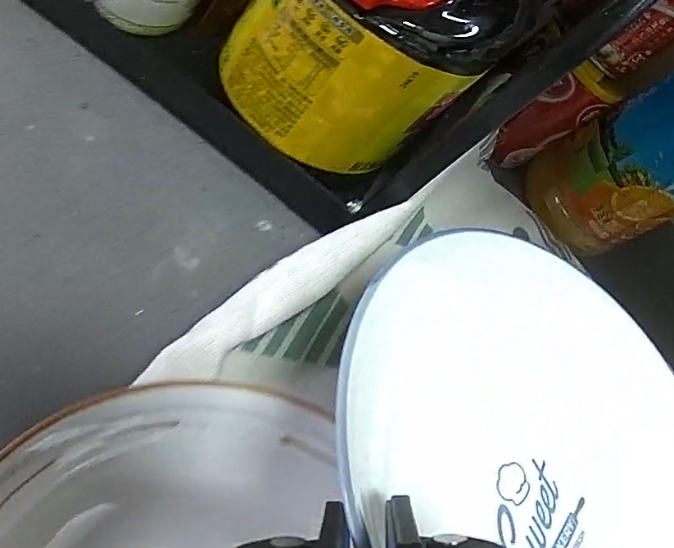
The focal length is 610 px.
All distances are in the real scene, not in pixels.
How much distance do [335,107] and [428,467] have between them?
0.449 feet

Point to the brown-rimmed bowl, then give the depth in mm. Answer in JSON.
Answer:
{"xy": [114, 477], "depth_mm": 171}

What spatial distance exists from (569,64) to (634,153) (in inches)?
6.54

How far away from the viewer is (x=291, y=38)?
218mm

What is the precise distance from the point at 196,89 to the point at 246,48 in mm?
29

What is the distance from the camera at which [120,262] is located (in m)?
0.227

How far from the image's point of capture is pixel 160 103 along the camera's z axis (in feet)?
0.871

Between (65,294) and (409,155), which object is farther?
(409,155)

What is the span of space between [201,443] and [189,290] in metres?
0.070

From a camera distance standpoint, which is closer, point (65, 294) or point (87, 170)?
point (65, 294)

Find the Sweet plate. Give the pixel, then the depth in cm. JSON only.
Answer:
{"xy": [525, 396], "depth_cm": 20.2}

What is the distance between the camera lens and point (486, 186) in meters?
0.352

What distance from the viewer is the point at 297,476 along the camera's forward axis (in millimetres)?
201

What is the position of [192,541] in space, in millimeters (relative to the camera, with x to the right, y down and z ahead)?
(-48, 85, 181)

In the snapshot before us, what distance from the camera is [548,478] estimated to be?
198mm

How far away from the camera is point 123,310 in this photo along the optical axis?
0.220 meters

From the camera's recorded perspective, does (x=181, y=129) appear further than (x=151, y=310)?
Yes

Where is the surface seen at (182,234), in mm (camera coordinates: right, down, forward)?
(-63, -17, 246)

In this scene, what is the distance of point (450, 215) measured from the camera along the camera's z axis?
328 millimetres
